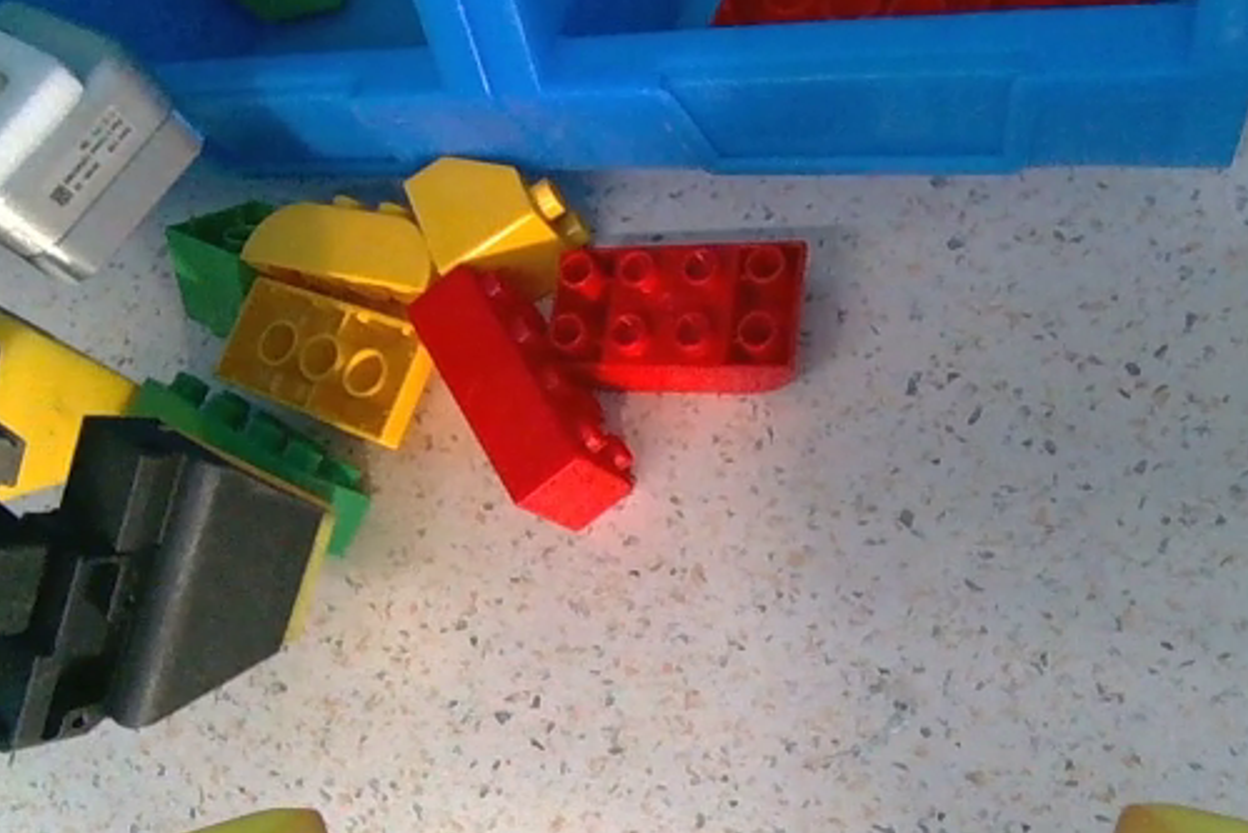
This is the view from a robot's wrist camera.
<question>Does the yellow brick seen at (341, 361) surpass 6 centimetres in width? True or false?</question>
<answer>false</answer>
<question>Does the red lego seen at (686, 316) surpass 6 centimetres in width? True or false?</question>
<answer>false</answer>
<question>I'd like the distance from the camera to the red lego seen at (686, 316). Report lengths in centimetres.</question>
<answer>22.7</answer>
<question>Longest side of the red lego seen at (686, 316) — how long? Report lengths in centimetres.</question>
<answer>6.0</answer>
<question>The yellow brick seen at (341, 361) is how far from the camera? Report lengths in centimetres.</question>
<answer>25.8</answer>
